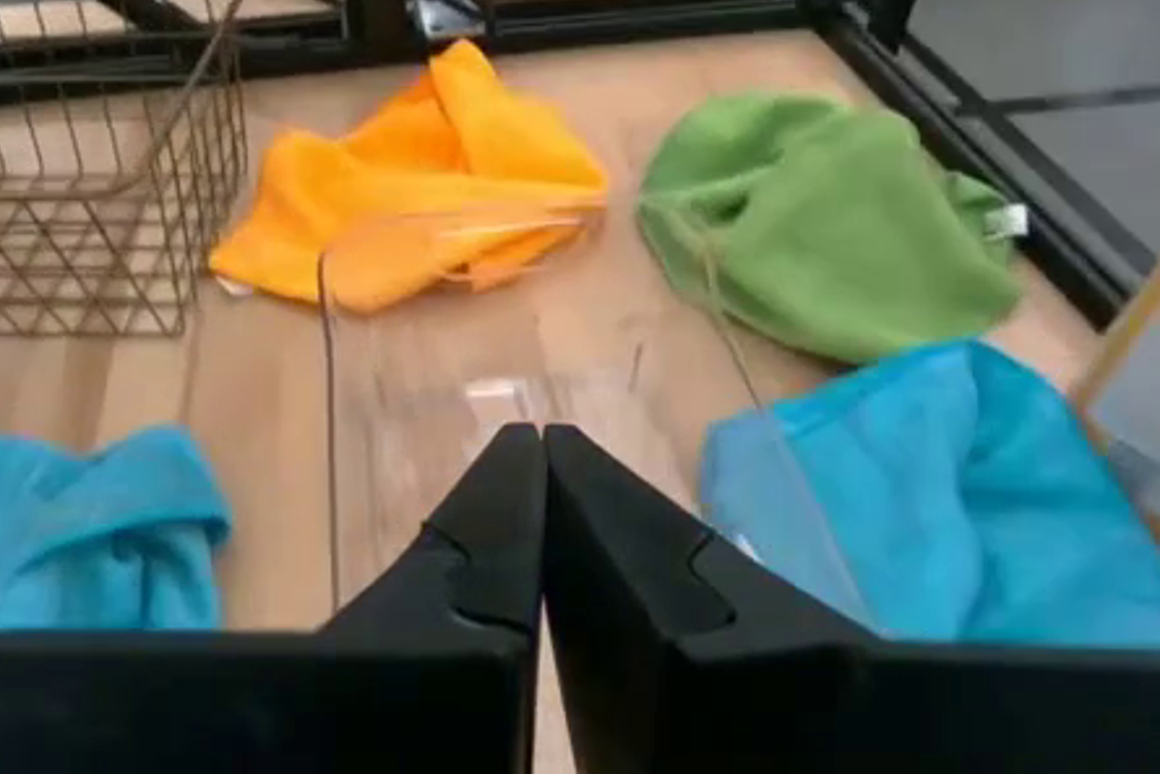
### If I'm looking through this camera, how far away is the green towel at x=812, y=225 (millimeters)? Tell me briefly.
It's 445 millimeters away.

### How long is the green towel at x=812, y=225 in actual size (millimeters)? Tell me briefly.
Looks like 213 millimeters.

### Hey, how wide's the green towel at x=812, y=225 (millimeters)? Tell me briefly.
135 millimeters, roughly.

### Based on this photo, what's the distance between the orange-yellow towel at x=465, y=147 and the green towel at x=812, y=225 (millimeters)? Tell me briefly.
About 212 millimeters apart.

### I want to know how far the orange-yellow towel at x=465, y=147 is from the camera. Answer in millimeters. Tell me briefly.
Roughly 535 millimeters.

